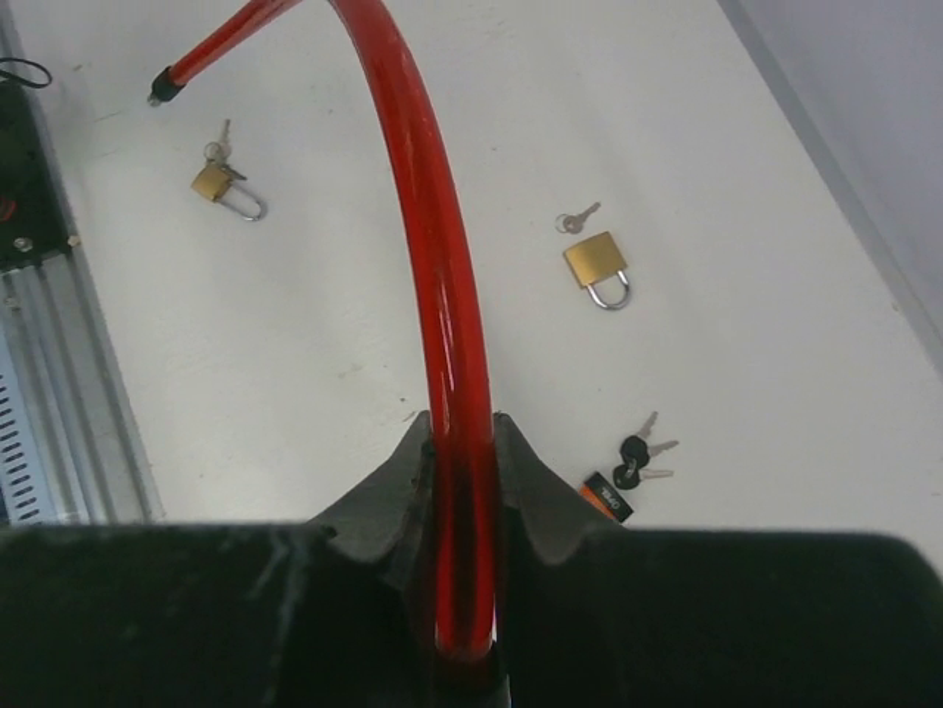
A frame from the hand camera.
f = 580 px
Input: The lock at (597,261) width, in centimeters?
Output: 4.9 centimeters
